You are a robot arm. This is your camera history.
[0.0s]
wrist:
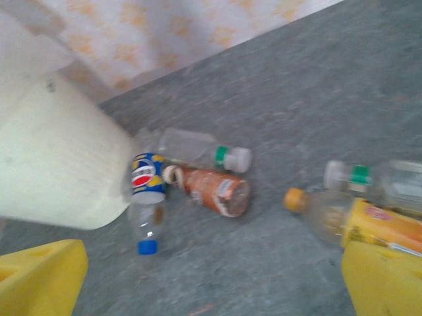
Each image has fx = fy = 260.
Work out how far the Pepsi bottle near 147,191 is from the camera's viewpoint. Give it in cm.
43.5 centimeters
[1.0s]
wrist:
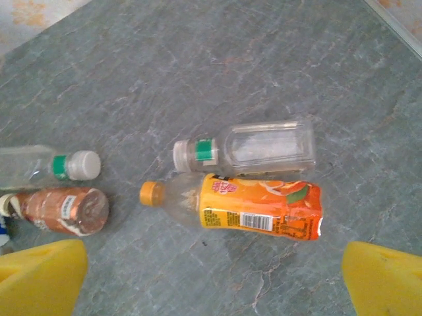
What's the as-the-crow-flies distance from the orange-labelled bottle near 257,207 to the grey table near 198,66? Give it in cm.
23.7 centimeters
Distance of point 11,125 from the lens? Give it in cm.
43.1 centimeters
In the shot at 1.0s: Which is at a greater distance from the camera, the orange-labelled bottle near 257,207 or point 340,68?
Point 340,68
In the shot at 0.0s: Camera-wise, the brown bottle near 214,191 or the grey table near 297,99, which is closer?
The brown bottle
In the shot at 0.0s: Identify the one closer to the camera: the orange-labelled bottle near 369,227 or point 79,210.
The orange-labelled bottle near 369,227
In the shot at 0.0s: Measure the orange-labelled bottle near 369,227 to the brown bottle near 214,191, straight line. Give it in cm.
19.5 centimeters
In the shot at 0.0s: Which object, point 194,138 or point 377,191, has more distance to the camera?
Point 194,138
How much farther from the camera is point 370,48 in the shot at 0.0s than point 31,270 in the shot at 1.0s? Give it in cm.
37.1 centimeters
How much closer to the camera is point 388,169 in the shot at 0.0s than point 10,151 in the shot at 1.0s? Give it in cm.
5.2 centimeters
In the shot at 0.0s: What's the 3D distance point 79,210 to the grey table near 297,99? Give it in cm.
42.0 centimeters
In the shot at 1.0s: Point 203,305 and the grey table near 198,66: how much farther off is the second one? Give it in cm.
8.4 centimeters
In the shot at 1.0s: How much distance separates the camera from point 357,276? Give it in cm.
8.5 centimeters
